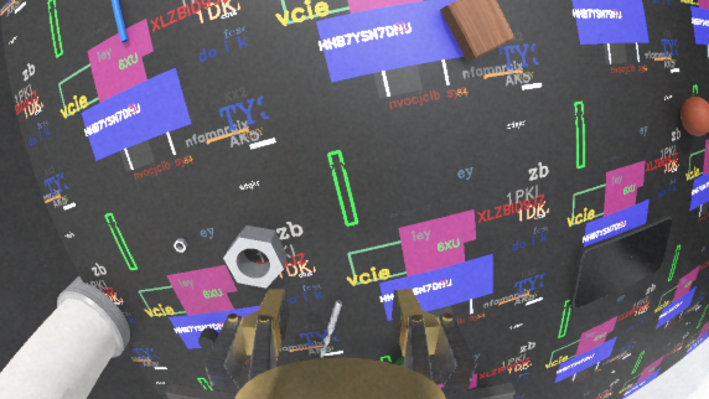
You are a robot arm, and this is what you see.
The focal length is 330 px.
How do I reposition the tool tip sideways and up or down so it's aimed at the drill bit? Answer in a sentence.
The end effector points straight at the drill bit after shifting 0.3 inches to the left and 3.0 inches down.
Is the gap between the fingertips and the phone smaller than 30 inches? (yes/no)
yes
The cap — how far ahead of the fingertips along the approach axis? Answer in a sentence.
To be level with the cap, the gripper must still advance 2.6 inches.
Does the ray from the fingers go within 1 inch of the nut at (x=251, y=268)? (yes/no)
no
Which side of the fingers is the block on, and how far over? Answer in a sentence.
The sideways correction needed to align the end effector with the block is 3.3 inches to the right.
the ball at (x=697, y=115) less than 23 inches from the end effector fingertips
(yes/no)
yes
